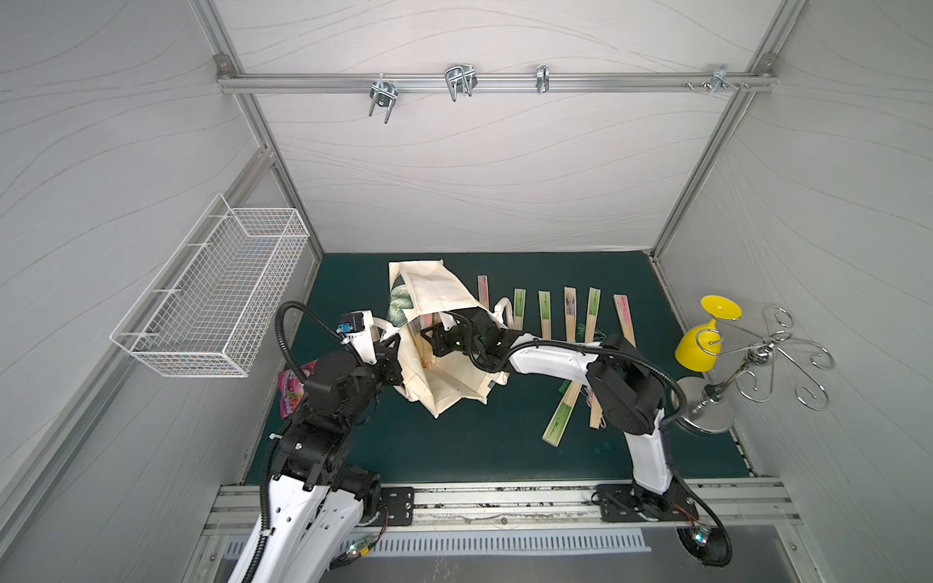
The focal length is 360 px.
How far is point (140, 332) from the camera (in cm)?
56.6
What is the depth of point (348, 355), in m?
0.53
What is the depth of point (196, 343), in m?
0.65
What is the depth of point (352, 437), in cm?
51.7
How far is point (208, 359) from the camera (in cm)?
56.0
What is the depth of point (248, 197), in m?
0.84
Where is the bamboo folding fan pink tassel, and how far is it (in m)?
(569, 294), 1.125 m
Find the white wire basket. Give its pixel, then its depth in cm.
(215, 309), 70.0 cm
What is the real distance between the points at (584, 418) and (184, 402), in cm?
86.0
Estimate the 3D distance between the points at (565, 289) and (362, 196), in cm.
69.4
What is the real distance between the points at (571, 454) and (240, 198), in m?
0.96
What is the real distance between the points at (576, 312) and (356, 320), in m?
0.71
